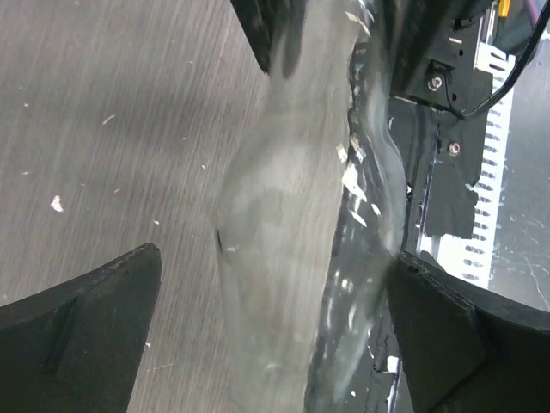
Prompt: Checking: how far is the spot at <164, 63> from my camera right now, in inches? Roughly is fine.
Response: Roughly 10 in

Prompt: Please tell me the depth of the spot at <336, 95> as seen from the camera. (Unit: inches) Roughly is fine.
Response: Roughly 4 in

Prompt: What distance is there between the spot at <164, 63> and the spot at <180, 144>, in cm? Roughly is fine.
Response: Roughly 6 cm

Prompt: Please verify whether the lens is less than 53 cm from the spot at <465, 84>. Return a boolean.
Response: True

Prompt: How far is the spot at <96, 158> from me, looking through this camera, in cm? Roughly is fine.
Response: Roughly 25 cm

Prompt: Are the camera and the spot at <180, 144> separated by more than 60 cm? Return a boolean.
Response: False

